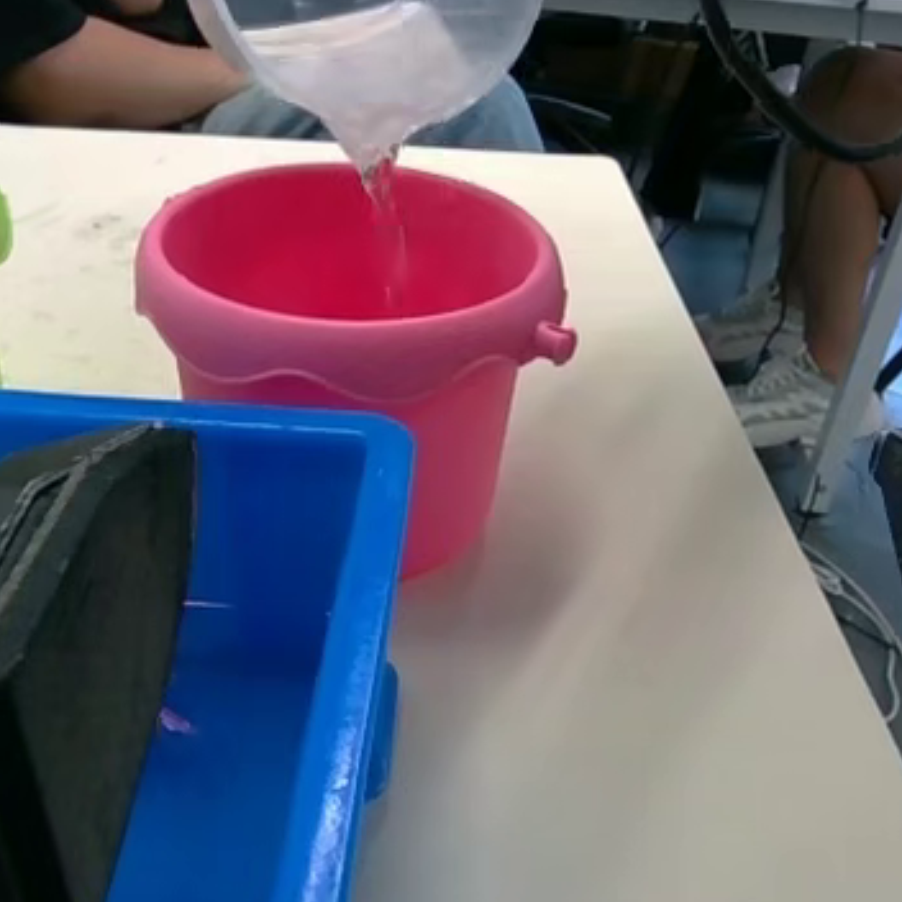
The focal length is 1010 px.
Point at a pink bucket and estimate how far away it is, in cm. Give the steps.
Location: (265, 262)
Endpoints: (208, 184), (506, 427)
Size in the image = √((506 − 208)² + (427 − 184)²) = 385 px
Real size ≈ 11.9 cm
Depth = focal length × real size / size in the image = 1010 × 11.9 / 385 = 31.2 cm
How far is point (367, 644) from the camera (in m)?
0.182
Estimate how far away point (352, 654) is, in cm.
18.1
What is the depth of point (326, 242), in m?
0.342
